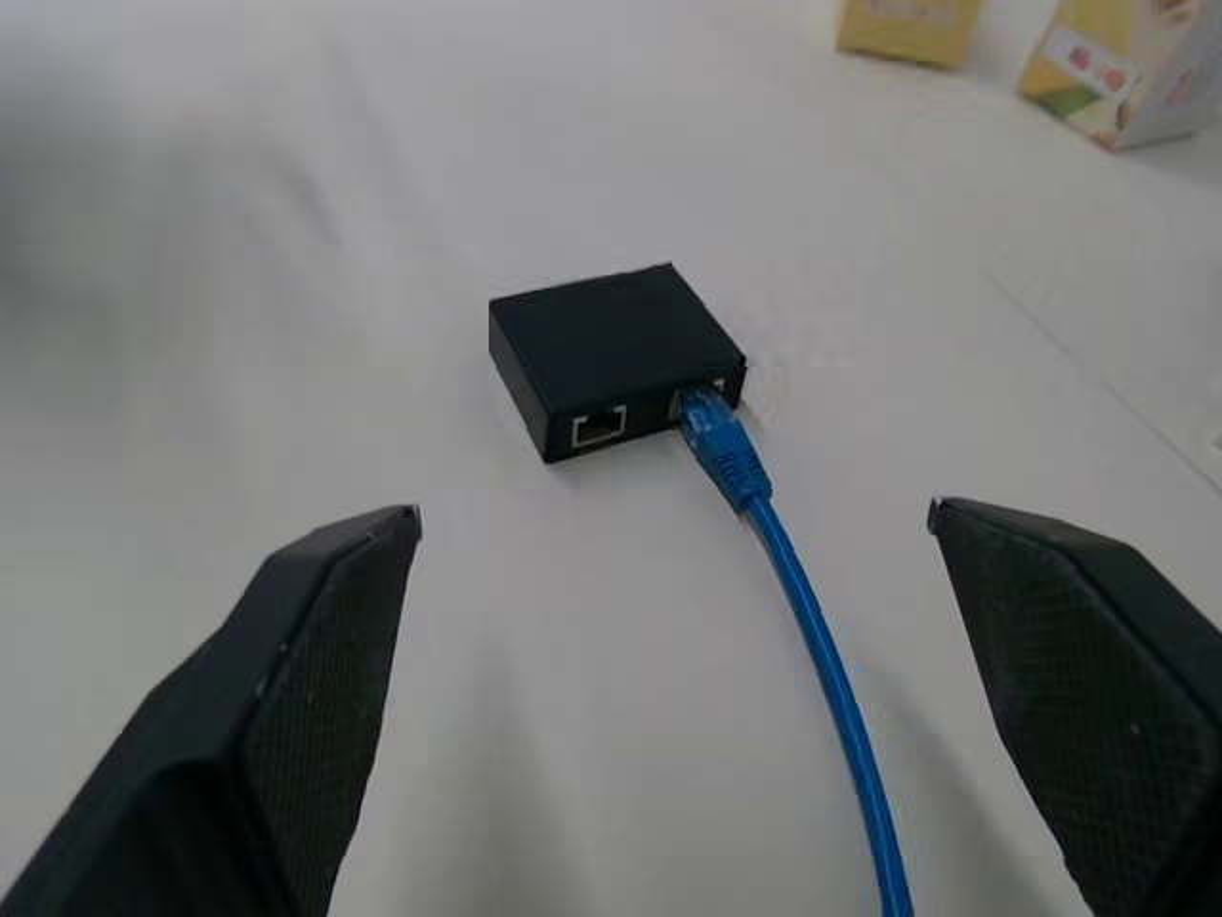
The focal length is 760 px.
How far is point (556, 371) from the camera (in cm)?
18.2
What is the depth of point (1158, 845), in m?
0.06
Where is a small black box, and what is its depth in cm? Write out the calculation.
Pixel: (596, 358)
Endpoints: (506, 386), (717, 325)
Apparent span = √((717 − 506)² + (386 − 325)²) = 220 px
True span ≈ 5.7 cm
Distance from the camera = focal length × true span ÷ apparent span = 760 × 5.7 ÷ 220 = 19.7 cm
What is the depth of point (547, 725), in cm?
14.2
